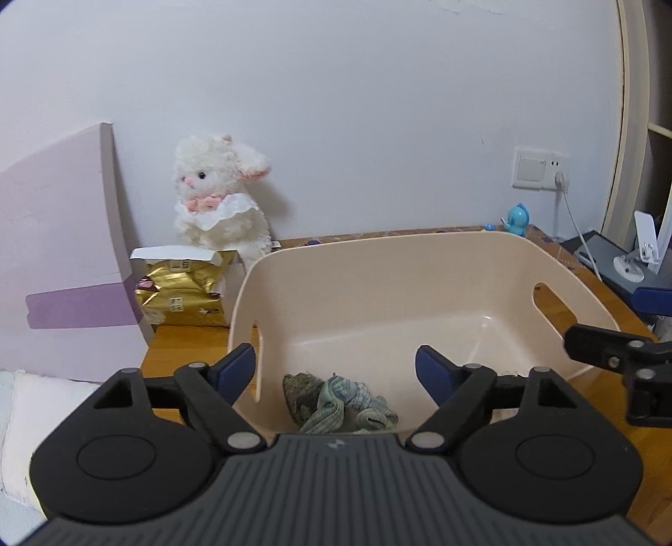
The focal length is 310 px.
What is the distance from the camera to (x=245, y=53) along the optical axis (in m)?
0.40

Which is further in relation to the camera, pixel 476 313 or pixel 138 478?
pixel 476 313

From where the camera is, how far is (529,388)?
0.252 ft

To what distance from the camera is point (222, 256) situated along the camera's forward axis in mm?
413

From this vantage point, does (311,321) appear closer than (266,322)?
No

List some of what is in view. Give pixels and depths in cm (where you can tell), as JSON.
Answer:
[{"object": "green cloth", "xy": [338, 403]}, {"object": "beige bin", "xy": [379, 268], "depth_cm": 32.7}]

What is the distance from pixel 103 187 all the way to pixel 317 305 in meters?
0.43

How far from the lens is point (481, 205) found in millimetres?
604

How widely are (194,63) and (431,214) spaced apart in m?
0.53

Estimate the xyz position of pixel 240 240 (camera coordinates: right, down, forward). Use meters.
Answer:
(-0.144, -0.050, 0.447)

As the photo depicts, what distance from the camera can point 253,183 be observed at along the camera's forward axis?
531 mm

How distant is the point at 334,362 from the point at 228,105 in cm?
43.5

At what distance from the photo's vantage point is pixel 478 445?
55mm

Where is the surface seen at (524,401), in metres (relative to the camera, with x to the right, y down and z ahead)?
(0.051, 0.035, 0.070)

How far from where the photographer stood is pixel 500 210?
61.5 cm

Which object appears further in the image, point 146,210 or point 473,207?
point 473,207

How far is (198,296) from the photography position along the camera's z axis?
37.0cm

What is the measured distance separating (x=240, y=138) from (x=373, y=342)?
396 mm
